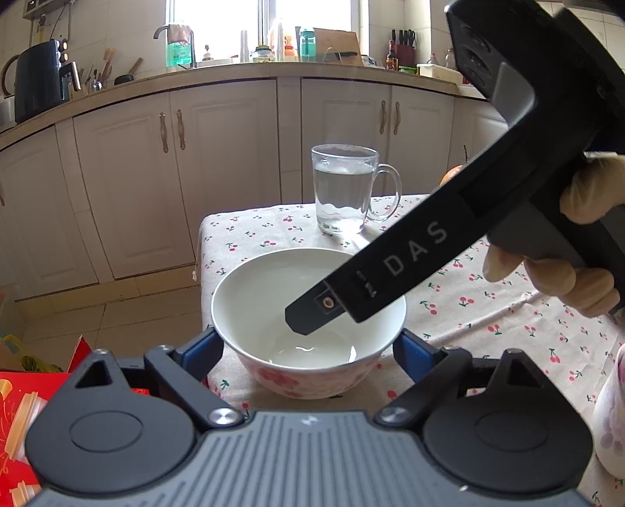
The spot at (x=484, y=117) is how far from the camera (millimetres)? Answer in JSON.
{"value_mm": 973}
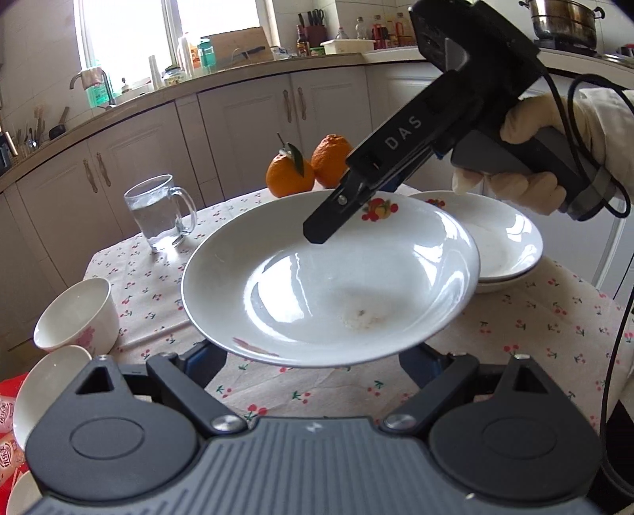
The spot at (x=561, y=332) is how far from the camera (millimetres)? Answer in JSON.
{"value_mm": 187}
